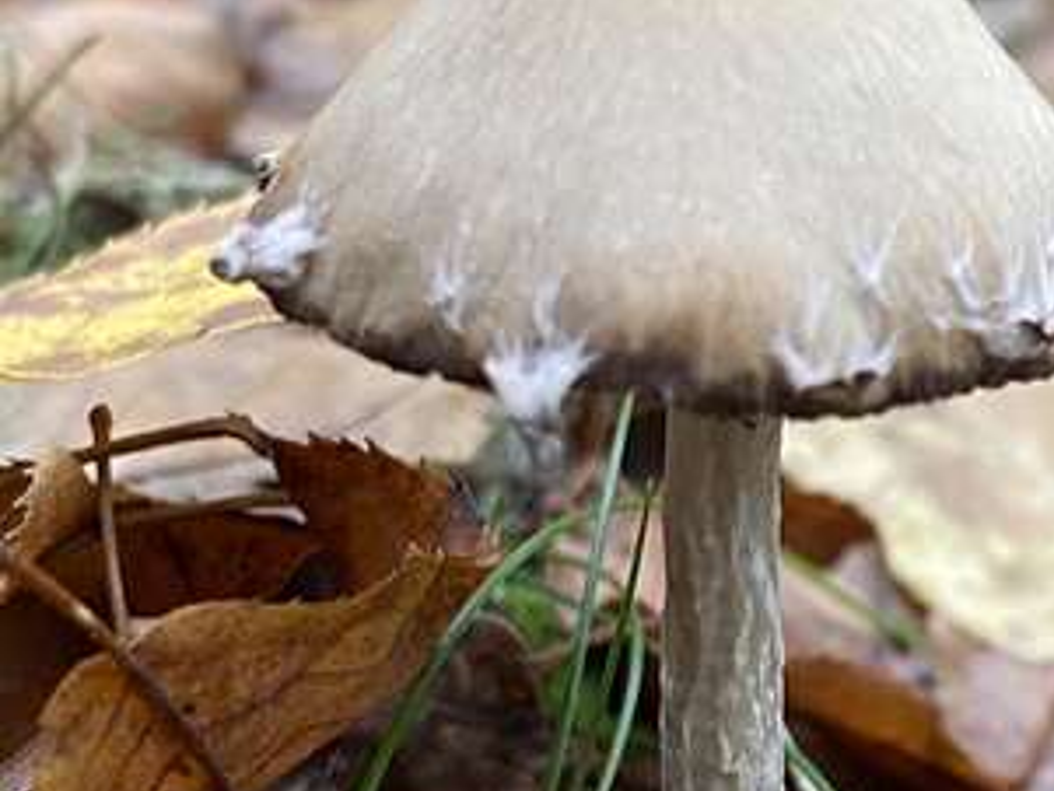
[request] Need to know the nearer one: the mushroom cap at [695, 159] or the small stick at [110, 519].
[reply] The mushroom cap is in front.
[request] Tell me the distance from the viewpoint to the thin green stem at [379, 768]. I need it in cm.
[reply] 18.9 cm, roughly.
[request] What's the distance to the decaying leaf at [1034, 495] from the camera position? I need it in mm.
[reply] Estimated at 290 mm.
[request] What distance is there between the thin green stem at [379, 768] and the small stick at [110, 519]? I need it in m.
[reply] Roughly 0.020 m.
